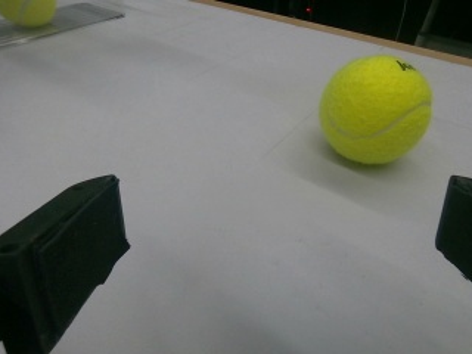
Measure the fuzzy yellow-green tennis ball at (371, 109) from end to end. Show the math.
Actual span ≈ 6.0 cm
Edge pixels: (320, 109), (429, 109)
Span in the image = 429 - 320 = 109 px
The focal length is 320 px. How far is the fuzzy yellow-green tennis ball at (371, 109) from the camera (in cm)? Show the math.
Distance = focal length · actual span / span in the image = 320 · 6.0 / 109 = 17.6 cm
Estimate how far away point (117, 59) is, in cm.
32.7
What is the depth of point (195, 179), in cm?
19.6
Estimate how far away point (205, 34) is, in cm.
39.6
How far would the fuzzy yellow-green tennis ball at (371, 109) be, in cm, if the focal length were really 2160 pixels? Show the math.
Distance = focal length · actual span / span in the image = 2160 · 6.0 / 109 = 118.9 cm
